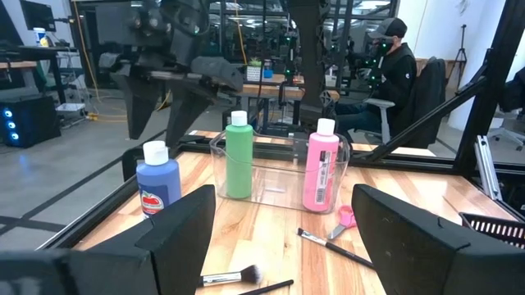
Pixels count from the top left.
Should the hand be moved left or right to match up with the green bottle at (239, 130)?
Left, judging by the image.
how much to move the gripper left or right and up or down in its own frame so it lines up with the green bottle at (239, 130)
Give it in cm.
Shift 5.4 cm left and 7.1 cm down.
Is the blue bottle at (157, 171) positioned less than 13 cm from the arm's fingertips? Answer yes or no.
No
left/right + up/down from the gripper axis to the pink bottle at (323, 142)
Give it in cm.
Go 8.6 cm right and 8.4 cm down.
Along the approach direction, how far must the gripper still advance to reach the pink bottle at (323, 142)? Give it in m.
Around 0.321 m forward.
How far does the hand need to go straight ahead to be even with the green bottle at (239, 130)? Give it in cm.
About 35.0 cm along the axis.
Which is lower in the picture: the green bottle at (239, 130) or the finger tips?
The finger tips are lower in the picture.
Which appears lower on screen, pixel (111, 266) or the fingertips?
Pixel (111, 266) is lower in the picture.
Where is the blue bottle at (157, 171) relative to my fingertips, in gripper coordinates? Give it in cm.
It's 13.6 cm left, 7.5 cm down and 18.7 cm forward in the gripper's frame.
